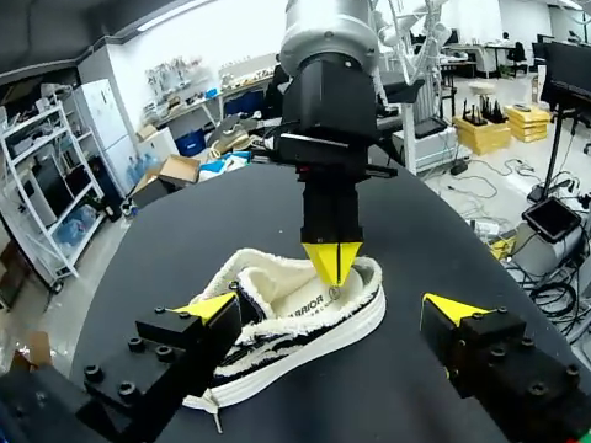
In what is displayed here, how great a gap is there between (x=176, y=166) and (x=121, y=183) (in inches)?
111.18

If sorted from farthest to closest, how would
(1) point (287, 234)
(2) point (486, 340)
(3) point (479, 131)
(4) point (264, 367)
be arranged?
1. (3) point (479, 131)
2. (1) point (287, 234)
3. (4) point (264, 367)
4. (2) point (486, 340)

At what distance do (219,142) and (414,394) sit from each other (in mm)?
1347

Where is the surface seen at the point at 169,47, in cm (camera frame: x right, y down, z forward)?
(-245.4, -307.8, 357.1)

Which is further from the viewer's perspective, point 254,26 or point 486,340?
point 254,26

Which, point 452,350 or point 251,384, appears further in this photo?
point 251,384

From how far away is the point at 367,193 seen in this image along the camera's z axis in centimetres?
42.0

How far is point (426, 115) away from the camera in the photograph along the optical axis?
1.66 meters

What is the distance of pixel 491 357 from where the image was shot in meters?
0.05

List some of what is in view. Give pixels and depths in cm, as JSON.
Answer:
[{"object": "shoe", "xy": [288, 330], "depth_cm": 17.4}]

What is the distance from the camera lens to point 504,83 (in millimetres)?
3294

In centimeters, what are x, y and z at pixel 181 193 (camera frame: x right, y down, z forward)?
(-32.0, -7.3, 67.7)

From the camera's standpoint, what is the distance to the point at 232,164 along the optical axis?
3.817 ft

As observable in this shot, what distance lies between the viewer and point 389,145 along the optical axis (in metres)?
1.83

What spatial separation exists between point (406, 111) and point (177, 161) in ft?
4.60

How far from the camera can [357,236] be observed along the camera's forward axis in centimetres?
20.8

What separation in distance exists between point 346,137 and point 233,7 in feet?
16.30

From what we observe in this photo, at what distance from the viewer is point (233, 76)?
405.6 cm
